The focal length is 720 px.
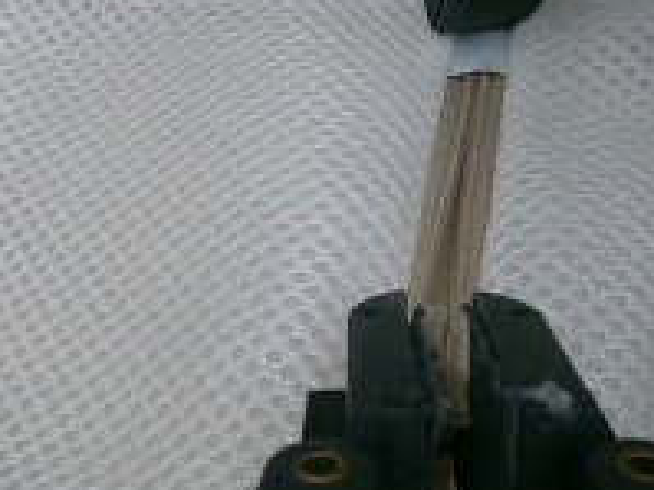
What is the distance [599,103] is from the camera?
0.148 m

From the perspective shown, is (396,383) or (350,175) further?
(350,175)

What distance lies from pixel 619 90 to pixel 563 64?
0.014 metres

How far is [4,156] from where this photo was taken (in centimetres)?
16.9

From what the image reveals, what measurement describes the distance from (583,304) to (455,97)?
0.057m

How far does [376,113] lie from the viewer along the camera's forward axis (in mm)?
161

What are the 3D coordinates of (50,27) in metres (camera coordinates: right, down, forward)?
(-0.067, -0.053, 0.185)

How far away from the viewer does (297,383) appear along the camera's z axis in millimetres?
132

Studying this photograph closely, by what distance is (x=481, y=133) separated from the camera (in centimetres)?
15.2

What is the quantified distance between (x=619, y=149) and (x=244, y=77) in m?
0.085

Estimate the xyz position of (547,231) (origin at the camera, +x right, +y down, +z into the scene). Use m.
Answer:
(0.042, -0.002, 0.135)

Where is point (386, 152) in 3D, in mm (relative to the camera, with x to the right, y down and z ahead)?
(13, -20, 155)

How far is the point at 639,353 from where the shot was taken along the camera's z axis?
12.0 cm

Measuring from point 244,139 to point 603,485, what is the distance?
0.120 meters

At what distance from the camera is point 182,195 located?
15.8 centimetres

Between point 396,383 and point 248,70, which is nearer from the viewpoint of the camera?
point 396,383

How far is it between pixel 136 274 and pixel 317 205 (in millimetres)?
40

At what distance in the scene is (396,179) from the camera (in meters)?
0.151

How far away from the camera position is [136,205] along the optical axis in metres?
0.159

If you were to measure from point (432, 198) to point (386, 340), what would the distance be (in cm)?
6.7

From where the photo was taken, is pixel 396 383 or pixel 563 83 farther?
pixel 563 83
